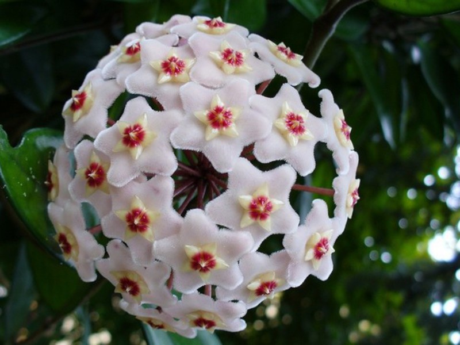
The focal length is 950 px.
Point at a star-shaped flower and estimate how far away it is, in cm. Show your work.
Pixel: (219, 122)
Opposite edges: (173, 131), (265, 118)
Size in pixels = √((265 - 173)² + (131 - 118)²) = 93 px
Real size ≈ 1.6 cm
Distance from the camera = focal length · real size / size in pixels = 950 · 1.6 / 93 = 16.3 cm
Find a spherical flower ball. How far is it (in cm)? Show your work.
Pixel: (199, 174)
Opposite edges: (185, 335), (210, 18)
Size in pixels = √((210 - 185)² + (335 - 18)²) = 318 px
Real size ≈ 5.7 cm
Distance from the camera = focal length · real size / size in pixels = 950 · 5.7 / 318 = 17.0 cm
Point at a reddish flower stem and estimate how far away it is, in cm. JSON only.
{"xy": [314, 190], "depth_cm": 17.8}
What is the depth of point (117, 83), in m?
0.175
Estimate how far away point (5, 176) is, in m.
0.168
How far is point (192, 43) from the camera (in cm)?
17.4
